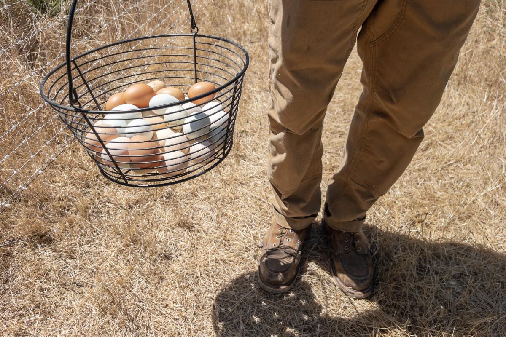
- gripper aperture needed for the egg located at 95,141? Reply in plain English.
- Edge to edge, the egg located at 95,141 spans 0.041 meters.
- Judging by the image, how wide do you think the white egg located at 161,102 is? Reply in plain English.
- For the white egg located at 161,102, the width is 0.047 meters.
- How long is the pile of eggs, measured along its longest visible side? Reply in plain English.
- Measured along its longest side, the pile of eggs is about 0.241 meters.
